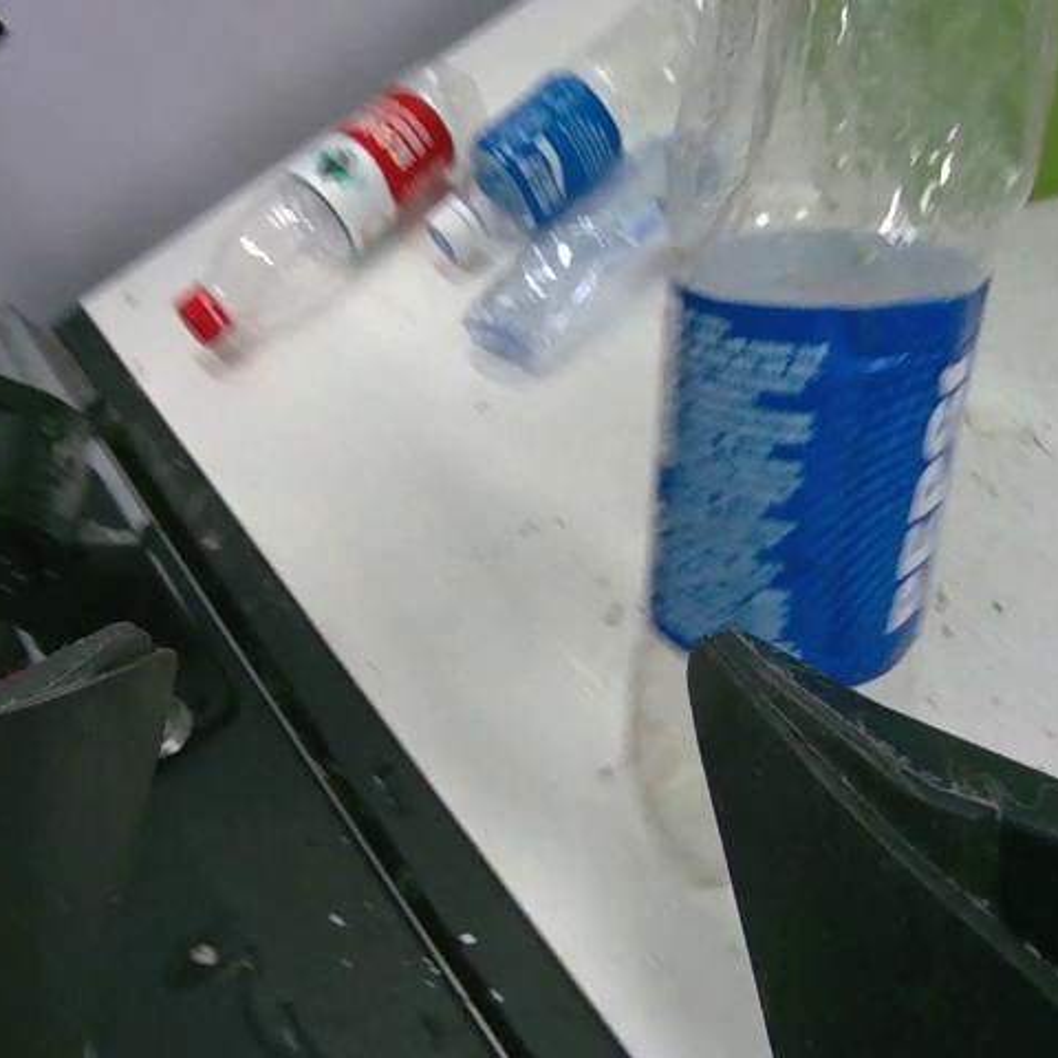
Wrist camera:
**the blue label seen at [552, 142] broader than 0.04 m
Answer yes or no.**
Yes

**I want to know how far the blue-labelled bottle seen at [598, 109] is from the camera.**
53.3 cm

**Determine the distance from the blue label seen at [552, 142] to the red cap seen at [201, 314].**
22.0 cm

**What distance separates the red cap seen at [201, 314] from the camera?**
54.9 cm

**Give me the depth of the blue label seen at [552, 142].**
52.8 cm

